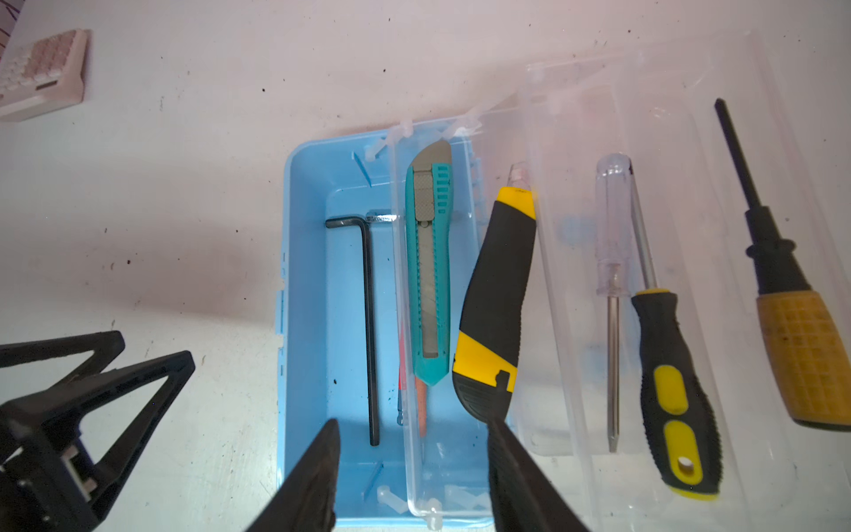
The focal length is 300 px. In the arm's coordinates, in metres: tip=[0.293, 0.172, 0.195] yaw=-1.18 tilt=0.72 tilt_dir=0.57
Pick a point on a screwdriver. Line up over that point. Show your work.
Screwdriver: pixel (681, 429)
Where the gripper would land: (430, 388)
Error right in the picture ~ 0.111 m
Error up in the picture ~ -0.008 m
Picture right, in the arm's axes = (cos(yaw), sin(yaw)) = (cos(-1.18), sin(-1.18)) = (0.381, -0.925)
Picture up, in the arm's axes = (-sin(yaw), cos(yaw)) = (0.925, 0.381)
Move = error right * picture right + error up * picture up = 0.111 * (0.381, -0.925) + (-0.008) * (0.925, 0.381) = (0.035, -0.106) m
Target = tip + move = (0.293, 0.172) + (0.035, -0.106) = (0.328, 0.066) m
Length of the move = sqrt(0.035**2 + (-0.106)**2) = 0.112 m
Lined up to begin with (within 0.02 m)? 0.112 >= 0.02, so no
